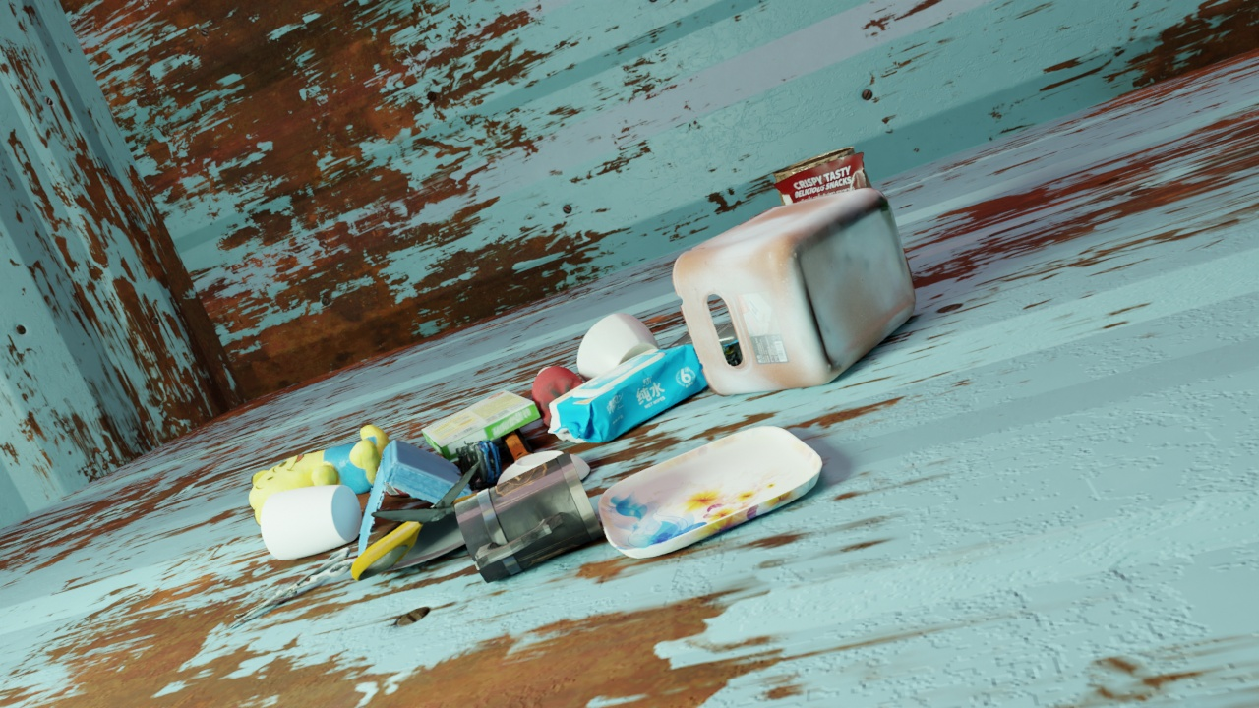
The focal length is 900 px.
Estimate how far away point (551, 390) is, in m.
1.242
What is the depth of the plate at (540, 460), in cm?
98.4
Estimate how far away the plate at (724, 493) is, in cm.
78.0
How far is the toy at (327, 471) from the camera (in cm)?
128.8
